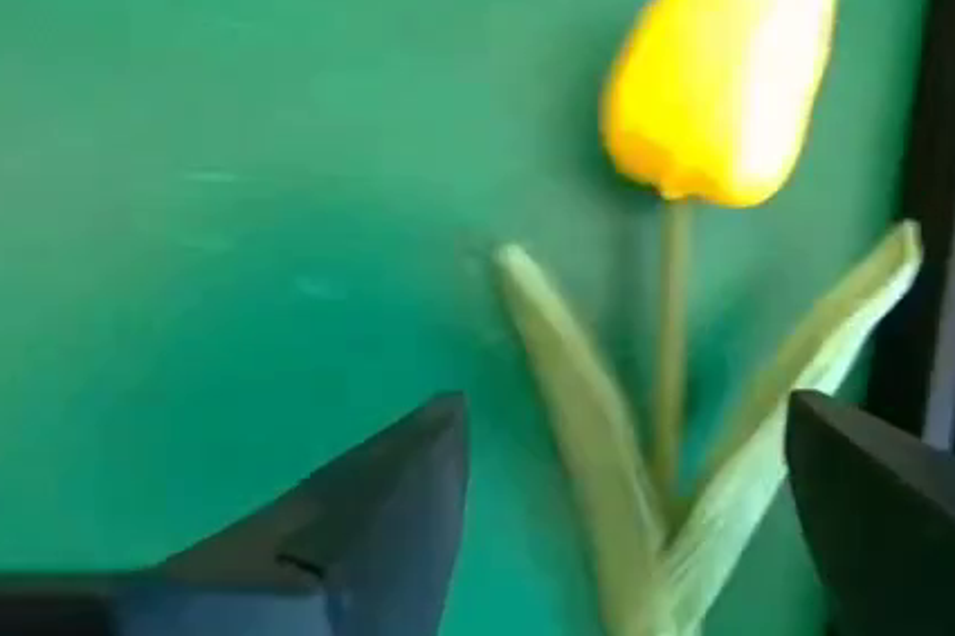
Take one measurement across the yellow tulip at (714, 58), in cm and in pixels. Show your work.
True size ~ 3.3 cm
Endpoints: (632, 35), (816, 87)
Size in the image = sqrt((816 - 632)**2 + (87 - 35)**2) = 191 px
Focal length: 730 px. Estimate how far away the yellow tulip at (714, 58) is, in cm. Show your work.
Depth = focal length * true size / size in the image = 730 * 3.3 / 191 = 12.6 cm
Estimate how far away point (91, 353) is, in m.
0.128
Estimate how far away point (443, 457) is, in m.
0.087
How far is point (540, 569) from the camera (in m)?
0.152
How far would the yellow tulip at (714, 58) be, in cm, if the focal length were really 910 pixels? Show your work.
Depth = focal length * true size / size in the image = 910 * 3.3 / 191 = 15.7 cm
